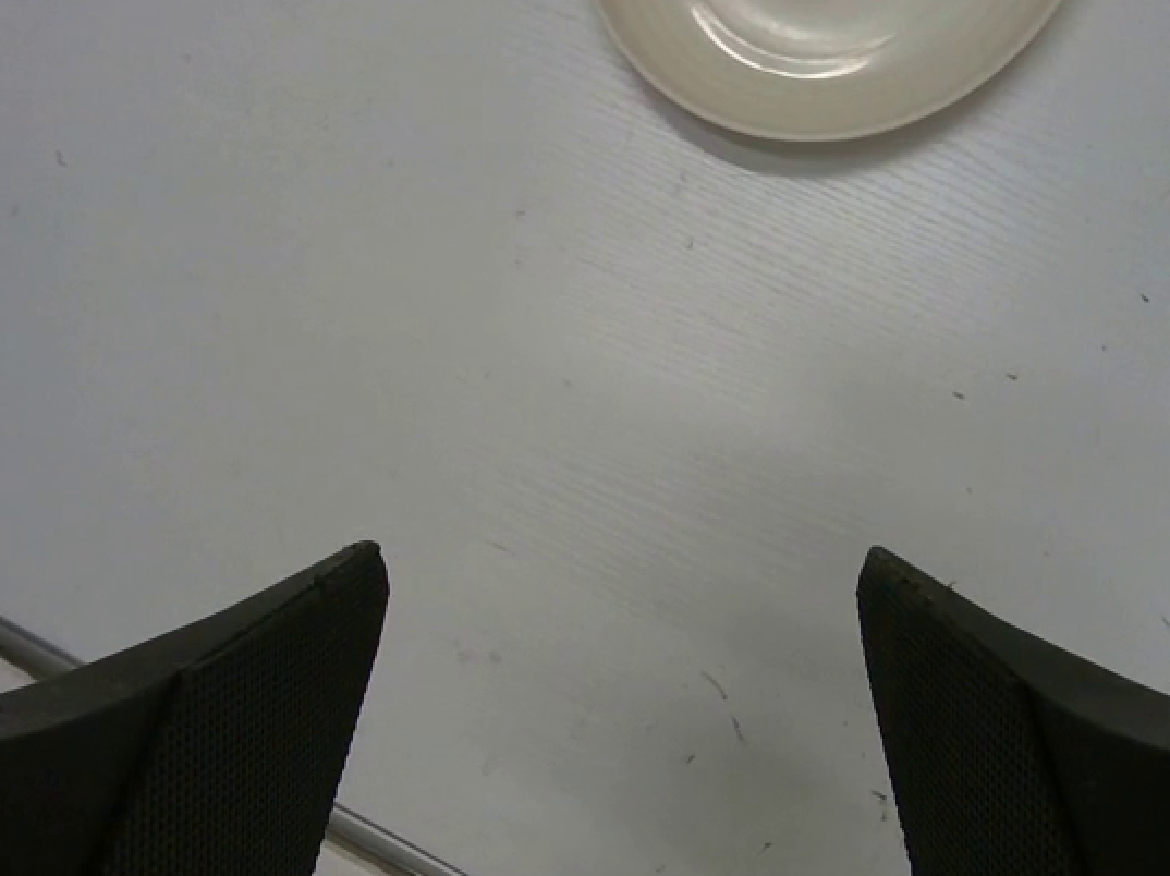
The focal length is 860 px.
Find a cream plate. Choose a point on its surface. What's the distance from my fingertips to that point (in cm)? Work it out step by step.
Where the fingertips would meet: pixel (620, 563), depth ≈ 14.9 cm
Cream plate: pixel (783, 35), depth ≈ 34.6 cm
Forward = object depth - fingertip depth = 34.6 - 14.9 = 19.7 cm
Right of the fingertips ≈ 5.8 cm
Down from the fingertips ≈ -19.3 cm
Straight-line distance = √(forward² + right² + down²) = √(19.7² + 5.8² + (-19.3)²) = 28.2 cm
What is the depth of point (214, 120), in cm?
40.0
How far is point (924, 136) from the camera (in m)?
0.340
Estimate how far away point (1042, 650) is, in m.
0.095
